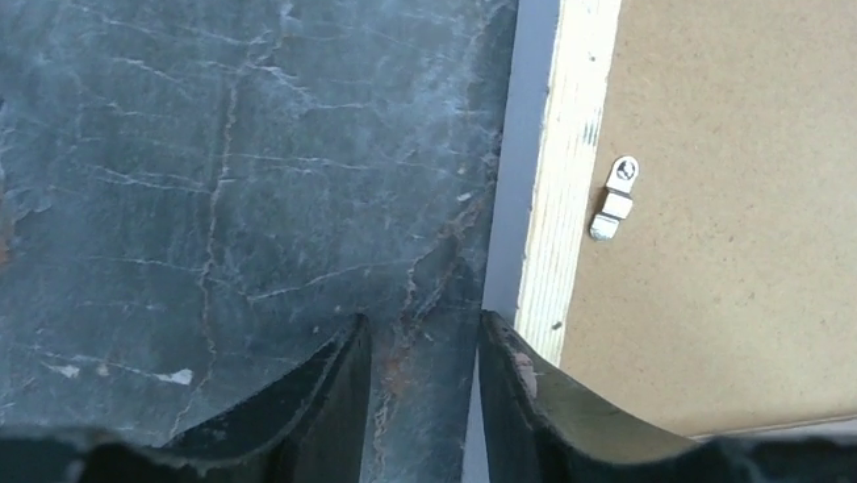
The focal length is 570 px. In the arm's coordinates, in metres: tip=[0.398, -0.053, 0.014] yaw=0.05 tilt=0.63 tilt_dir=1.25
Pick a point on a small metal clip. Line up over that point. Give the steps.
Small metal clip: pixel (611, 215)
Going straight down, the gripper lands at: (415, 313)
Offset right in the picture ≈ 0.055 m
Offset up in the picture ≈ 0.024 m
Picture right, in the arm's axes = (cos(yaw), sin(yaw)) = (cos(0.05), sin(0.05)) = (0.999, 0.050)
Picture up, in the arm's axes = (-sin(yaw), cos(yaw)) = (-0.050, 0.999)
Move = offset right · picture right + offset up · picture up = 0.055 · (0.999, 0.050) + 0.024 · (-0.050, 0.999) = (0.054, 0.027) m
Goal = tip + move = (0.398, -0.053) + (0.054, 0.027) = (0.452, -0.026) m
Distance to move = √(0.054² + 0.027²) = 0.060 m
Lined up before moving (within 0.02 m)? 0.060 ≥ 0.02, so no
